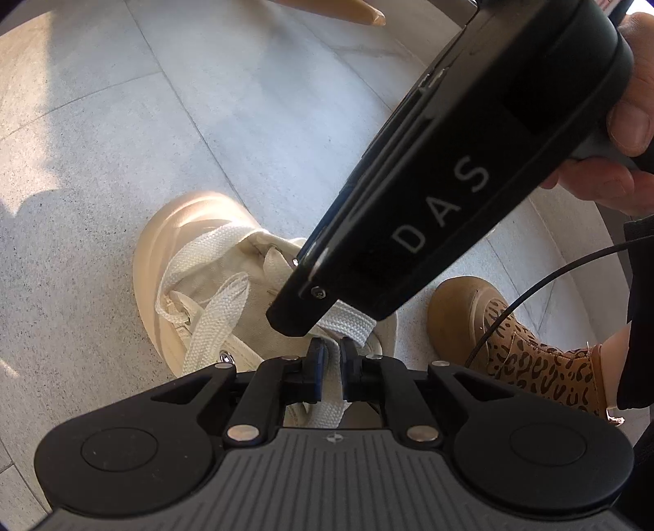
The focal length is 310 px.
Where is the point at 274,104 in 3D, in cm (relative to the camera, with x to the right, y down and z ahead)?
(-7.0, -20.1, 32.3)

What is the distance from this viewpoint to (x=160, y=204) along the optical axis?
0.221 meters

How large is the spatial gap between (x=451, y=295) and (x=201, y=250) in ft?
0.794

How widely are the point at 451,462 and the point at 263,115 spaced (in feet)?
1.154

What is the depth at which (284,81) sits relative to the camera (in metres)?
0.348

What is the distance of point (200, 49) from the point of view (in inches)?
11.98

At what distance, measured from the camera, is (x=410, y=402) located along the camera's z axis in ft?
0.236

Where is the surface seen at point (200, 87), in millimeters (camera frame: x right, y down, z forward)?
(-152, -212, 282)

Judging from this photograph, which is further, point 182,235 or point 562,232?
point 562,232

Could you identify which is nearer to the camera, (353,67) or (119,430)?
(119,430)

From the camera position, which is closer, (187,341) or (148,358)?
(187,341)

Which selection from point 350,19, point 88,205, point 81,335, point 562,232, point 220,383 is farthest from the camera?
point 562,232

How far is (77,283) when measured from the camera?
16.8 cm

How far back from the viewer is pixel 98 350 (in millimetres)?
162

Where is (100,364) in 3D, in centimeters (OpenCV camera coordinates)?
(-16.1, 6.4, 16.0)

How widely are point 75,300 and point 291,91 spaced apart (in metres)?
0.342

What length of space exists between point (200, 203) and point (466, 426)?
177mm

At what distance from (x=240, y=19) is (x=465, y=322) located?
564 millimetres

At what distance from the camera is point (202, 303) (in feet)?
0.491

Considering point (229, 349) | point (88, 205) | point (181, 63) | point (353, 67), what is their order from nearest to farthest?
point (229, 349), point (88, 205), point (181, 63), point (353, 67)

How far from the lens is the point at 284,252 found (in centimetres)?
17.0

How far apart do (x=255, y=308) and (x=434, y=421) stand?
11.5 centimetres

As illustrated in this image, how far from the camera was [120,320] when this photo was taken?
178mm
